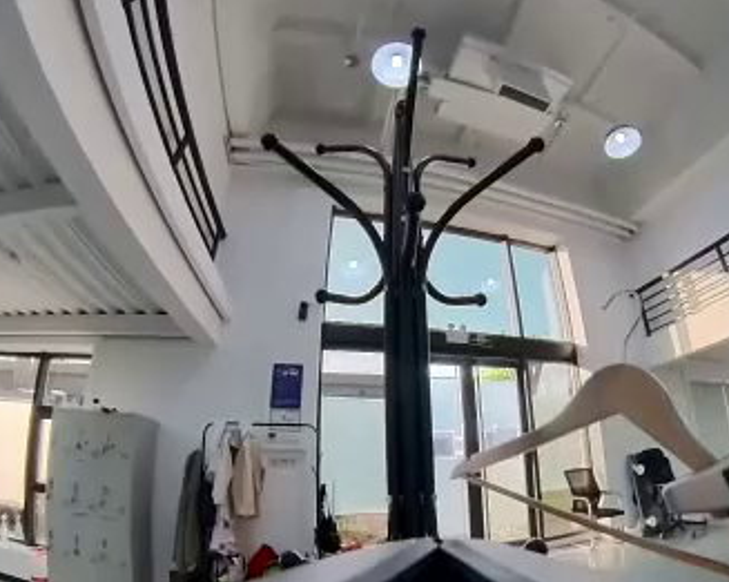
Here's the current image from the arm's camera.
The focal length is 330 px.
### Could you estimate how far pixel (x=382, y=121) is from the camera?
4.73 metres.

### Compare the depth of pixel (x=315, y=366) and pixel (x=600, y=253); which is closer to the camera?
Pixel (x=315, y=366).

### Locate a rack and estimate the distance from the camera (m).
(x=411, y=291), 0.41 metres

